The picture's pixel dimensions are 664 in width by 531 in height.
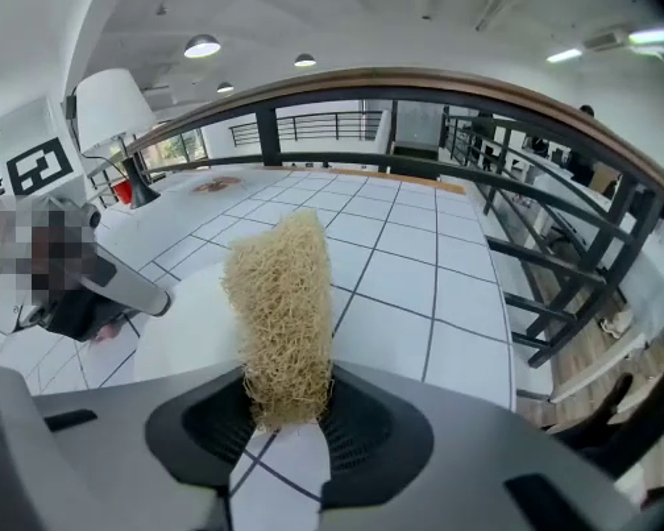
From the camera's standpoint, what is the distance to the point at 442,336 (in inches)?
5.44

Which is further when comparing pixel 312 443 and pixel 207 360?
pixel 207 360

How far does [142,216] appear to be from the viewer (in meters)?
0.32

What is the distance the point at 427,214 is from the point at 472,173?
0.32 m

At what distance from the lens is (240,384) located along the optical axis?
77 mm

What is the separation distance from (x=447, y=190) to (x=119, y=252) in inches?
24.00

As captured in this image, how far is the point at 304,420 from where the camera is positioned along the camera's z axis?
87mm

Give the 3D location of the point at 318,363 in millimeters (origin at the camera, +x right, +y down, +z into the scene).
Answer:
(-5, 46, 88)

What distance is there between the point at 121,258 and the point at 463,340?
0.43 meters

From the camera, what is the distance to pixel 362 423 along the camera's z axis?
70 mm

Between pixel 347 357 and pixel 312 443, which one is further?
pixel 347 357

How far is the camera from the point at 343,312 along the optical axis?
154 millimetres

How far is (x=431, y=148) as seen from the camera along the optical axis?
4354 mm

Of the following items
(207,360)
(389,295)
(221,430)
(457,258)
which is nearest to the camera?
(221,430)

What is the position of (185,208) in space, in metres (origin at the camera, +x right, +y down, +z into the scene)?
(-0.292, -0.117, 0.325)

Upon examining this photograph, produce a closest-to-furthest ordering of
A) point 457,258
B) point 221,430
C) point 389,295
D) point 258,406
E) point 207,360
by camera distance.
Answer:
point 221,430, point 258,406, point 207,360, point 389,295, point 457,258

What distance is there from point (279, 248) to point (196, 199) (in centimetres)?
40.1

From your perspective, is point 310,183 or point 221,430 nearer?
point 221,430

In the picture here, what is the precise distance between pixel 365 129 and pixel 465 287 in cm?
547.2

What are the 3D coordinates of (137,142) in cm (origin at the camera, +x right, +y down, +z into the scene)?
(-115.7, -78.0, 74.7)

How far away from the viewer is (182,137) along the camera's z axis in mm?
4173

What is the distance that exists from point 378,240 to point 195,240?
0.794ft

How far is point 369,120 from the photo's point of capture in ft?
14.18
